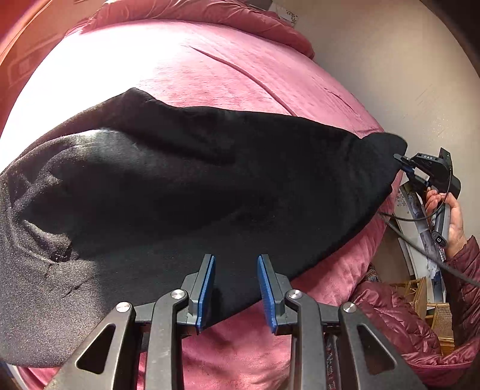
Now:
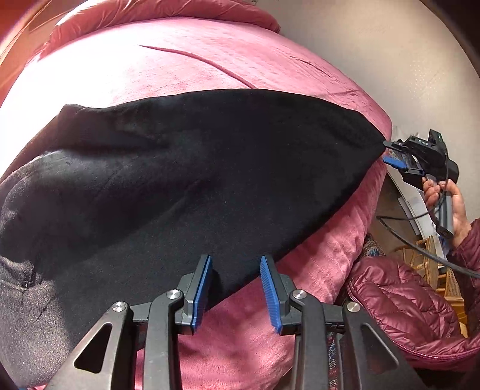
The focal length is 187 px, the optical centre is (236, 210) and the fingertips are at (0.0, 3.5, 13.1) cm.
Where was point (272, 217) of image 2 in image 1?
[303, 237]
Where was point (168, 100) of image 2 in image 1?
[231, 114]
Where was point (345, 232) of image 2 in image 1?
[354, 257]
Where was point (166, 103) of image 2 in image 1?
[230, 118]
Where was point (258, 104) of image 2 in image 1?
[304, 136]
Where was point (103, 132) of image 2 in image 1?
[171, 130]
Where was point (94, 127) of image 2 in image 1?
[162, 122]
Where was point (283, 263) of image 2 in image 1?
[306, 276]
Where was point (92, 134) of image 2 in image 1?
[159, 128]
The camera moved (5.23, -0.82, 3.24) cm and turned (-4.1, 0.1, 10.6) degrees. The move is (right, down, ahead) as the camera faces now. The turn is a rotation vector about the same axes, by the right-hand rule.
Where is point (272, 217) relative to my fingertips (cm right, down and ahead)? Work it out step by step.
In image 1: (303, 237)
Lens distortion: too large to triangulate
Estimated depth ≈ 16.9 cm
Right of the camera = (x - centre x) × depth / focal length = (272 - 236) × 16.9 / 187 = 3.3 cm
Down from the camera = (y - centre y) × depth / focal length = (217 - 210) × 16.9 / 187 = 0.6 cm
Offset = (right, down, depth) - fingertips = (3.3, 0.6, 16.9) - (0.0, 3.5, 13.1) = (3.3, -2.9, 3.8) cm
Between the fingers? no
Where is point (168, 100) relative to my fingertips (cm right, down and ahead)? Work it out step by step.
In image 1: (231, 114)
Lens distortion: too large to triangulate
Estimated depth ≈ 18.6 cm
Right of the camera ≈ -8.2 cm
Down from the camera ≈ -13.3 cm
Offset = (right, down, depth) - fingertips = (-8.2, -13.3, 18.6) - (0.0, 3.5, 13.1) = (-8.2, -16.8, 5.5) cm
Between the fingers? no
